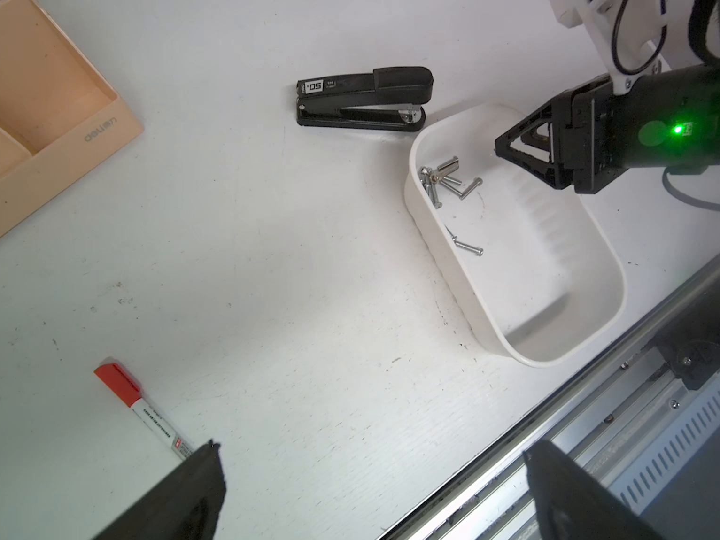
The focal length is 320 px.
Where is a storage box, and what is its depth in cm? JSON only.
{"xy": [539, 294], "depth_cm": 36.9}
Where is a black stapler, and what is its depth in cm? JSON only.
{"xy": [379, 98], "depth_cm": 34.6}
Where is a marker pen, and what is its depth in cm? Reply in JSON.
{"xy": [113, 374], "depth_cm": 27.0}
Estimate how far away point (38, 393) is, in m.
0.264
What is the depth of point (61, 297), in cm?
28.1
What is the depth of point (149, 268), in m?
0.299
